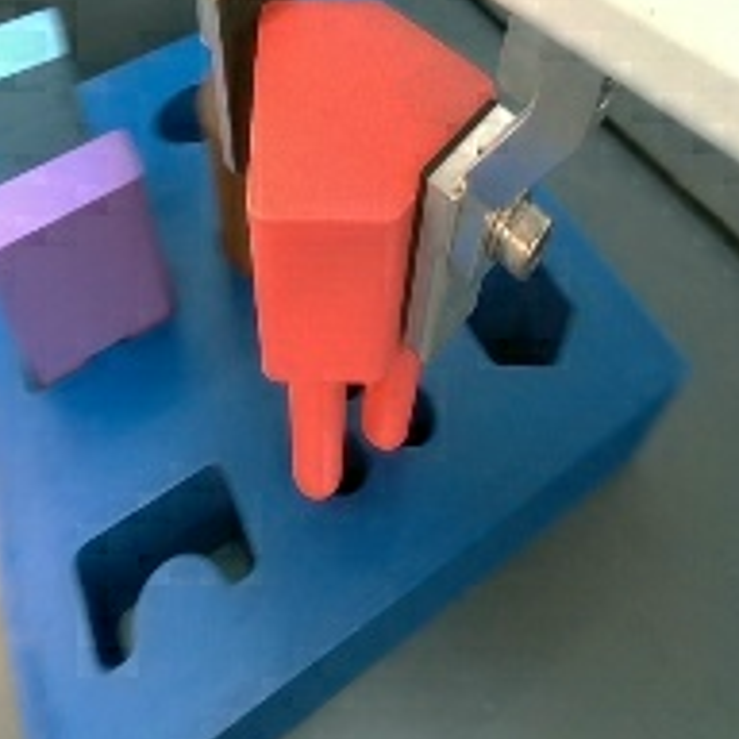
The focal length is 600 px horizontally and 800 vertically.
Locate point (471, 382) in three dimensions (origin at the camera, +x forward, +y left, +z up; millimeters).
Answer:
(213, -35, -3)

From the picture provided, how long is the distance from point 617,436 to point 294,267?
0.149m

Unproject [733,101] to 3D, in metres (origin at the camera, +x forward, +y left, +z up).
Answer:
(0.064, -0.037, 0.021)

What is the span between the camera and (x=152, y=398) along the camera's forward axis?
203 millimetres

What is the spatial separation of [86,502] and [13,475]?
2.7cm

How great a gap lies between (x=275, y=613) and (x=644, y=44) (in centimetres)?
14.6

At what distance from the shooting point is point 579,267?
23.8cm

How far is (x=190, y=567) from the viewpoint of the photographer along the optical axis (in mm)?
179

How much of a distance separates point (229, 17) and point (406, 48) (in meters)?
0.041

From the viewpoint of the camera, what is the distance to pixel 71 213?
0.560ft

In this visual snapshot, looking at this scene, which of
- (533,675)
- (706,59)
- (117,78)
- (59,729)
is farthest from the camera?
(117,78)

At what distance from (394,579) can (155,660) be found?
7.1 cm

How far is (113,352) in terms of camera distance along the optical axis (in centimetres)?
20.9

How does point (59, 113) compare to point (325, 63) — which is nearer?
point (325, 63)

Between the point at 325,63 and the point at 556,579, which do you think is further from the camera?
the point at 556,579

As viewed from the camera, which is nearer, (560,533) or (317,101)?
(317,101)

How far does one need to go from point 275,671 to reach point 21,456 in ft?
0.330

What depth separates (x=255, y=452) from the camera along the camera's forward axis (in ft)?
0.644

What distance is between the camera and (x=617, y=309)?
23.0cm

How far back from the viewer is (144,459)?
0.632 feet

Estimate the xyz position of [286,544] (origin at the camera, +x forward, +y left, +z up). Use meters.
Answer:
(0.184, 0.026, -0.040)

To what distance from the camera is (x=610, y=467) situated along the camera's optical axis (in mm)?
241

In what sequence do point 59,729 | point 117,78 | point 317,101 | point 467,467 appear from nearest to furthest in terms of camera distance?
point 317,101
point 59,729
point 467,467
point 117,78
